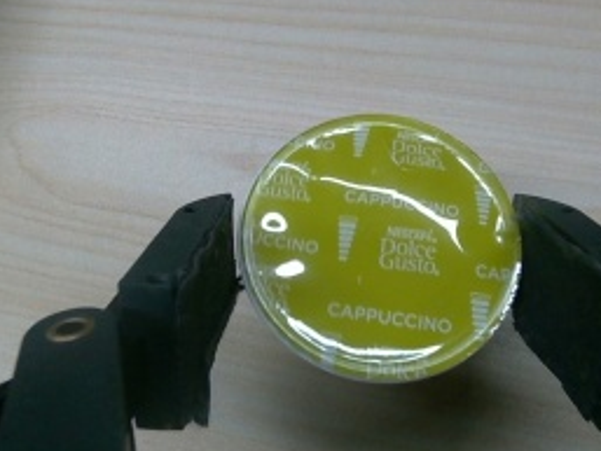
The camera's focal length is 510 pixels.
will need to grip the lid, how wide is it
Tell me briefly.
From the image, the width of the lid is estimated at 4.5 cm.
